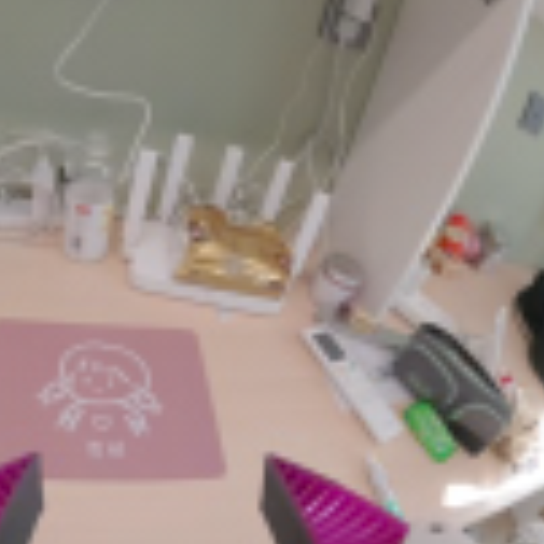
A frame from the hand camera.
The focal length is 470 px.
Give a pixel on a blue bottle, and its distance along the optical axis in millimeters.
Not found
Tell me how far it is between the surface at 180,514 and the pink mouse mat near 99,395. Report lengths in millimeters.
Approximately 160 mm
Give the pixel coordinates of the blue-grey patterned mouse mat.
Not found
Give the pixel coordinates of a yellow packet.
239,245
